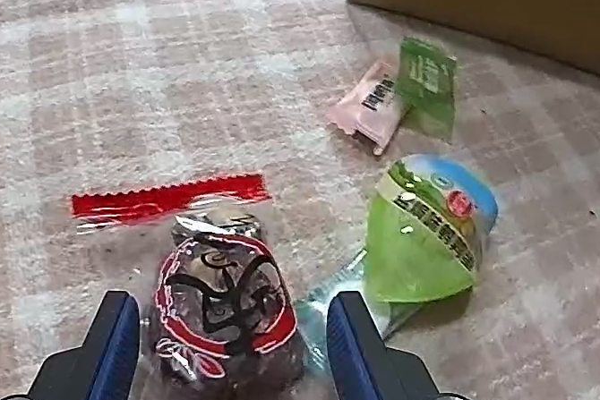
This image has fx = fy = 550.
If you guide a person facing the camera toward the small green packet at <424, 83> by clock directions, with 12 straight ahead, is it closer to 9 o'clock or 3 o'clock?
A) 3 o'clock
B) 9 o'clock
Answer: B
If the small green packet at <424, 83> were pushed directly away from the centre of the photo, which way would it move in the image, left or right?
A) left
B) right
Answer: B
